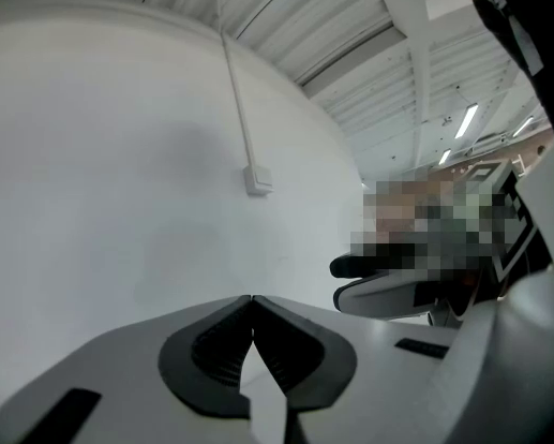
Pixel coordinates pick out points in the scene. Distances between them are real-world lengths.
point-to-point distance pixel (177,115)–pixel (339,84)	1583 millimeters.
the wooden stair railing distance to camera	Not in view.
